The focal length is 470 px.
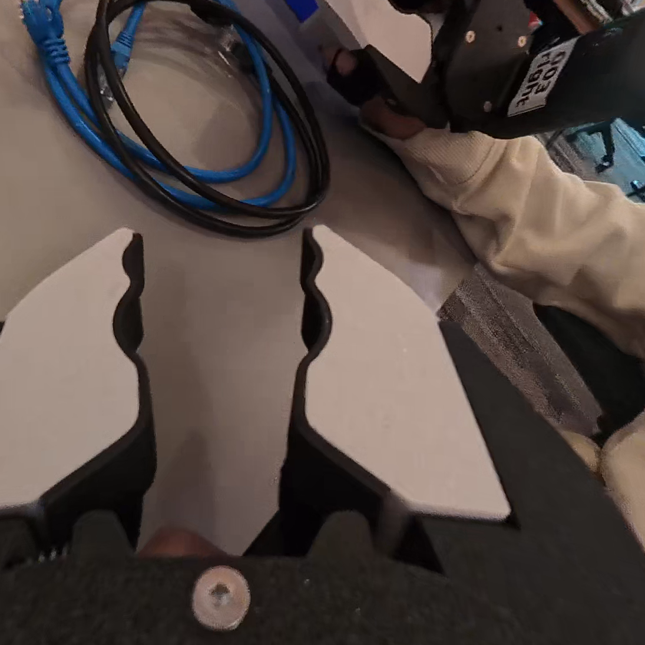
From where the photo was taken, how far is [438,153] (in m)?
0.343

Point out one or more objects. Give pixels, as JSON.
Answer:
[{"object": "blue cord", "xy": [213, 174]}, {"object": "black cord", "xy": [311, 143]}]

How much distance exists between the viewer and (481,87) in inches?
10.91

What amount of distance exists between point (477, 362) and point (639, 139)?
640.6cm

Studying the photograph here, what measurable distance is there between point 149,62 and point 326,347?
237 mm

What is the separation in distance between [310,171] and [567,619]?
264mm

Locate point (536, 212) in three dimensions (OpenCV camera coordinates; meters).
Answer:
(0.155, -0.089, 0.393)

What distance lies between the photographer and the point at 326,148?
299mm

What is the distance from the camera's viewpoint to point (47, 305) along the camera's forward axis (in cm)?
8.7

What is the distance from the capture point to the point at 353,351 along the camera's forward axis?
0.089m

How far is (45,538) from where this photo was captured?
0.061 meters

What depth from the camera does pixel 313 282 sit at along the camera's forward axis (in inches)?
4.06

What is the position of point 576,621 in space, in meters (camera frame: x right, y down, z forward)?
(0.026, 0.031, 0.061)

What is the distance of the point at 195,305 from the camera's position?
203 mm
